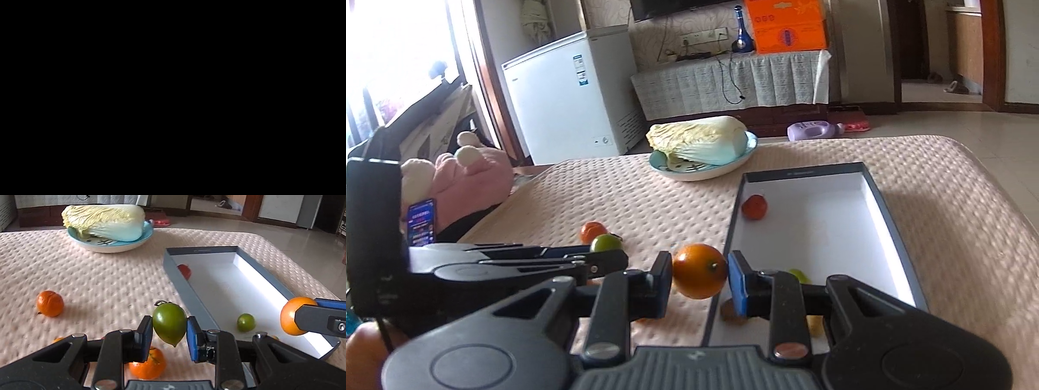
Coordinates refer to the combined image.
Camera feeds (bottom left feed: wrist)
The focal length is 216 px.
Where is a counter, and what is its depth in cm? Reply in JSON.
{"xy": [12, 269], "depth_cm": 34.0}
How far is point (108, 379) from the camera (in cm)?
6.2
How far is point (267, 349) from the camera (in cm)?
8.1
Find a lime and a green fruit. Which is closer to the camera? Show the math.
Lime: pixel (245, 322), depth: about 28.3 cm
Green fruit: pixel (169, 327), depth: about 14.4 cm
Compare the depths: 14.4 < 28.3
Answer: green fruit
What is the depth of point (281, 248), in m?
2.101
